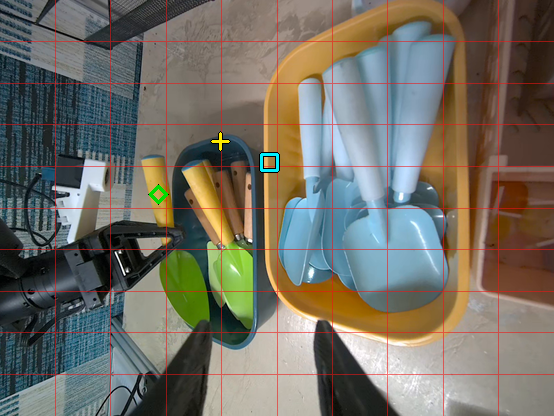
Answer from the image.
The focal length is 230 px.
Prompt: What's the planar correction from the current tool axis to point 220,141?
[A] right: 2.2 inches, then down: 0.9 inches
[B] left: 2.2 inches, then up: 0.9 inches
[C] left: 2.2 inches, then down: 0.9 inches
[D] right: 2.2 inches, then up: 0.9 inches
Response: [B] left: 2.2 inches, then up: 0.9 inches

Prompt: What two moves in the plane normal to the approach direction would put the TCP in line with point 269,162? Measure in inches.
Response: right: 0.2 inches, then up: 0.6 inches

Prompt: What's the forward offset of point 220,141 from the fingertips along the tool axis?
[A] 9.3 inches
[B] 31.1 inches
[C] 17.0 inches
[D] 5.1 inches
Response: [A] 9.3 inches

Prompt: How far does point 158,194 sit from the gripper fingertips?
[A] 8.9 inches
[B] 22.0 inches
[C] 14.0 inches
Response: [A] 8.9 inches

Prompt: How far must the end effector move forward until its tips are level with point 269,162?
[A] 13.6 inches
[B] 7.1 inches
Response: [B] 7.1 inches

